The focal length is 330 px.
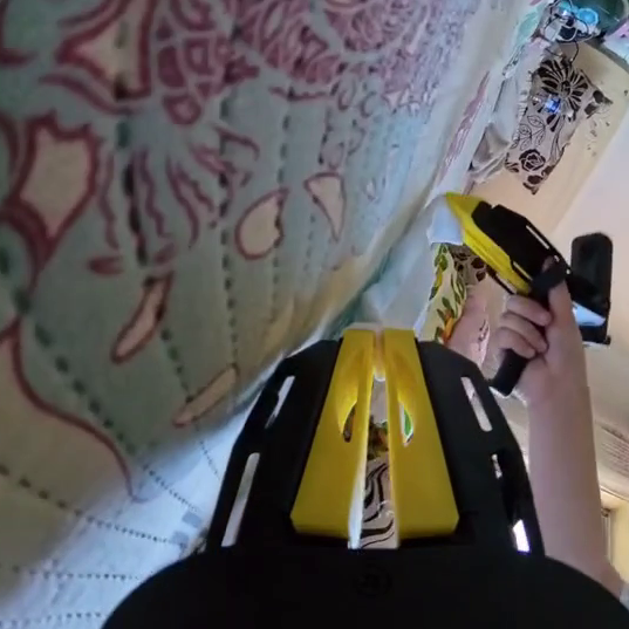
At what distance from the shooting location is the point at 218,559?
0.051 metres

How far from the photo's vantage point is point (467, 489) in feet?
0.199

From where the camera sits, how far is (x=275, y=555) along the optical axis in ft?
0.166

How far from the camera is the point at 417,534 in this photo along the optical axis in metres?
0.056
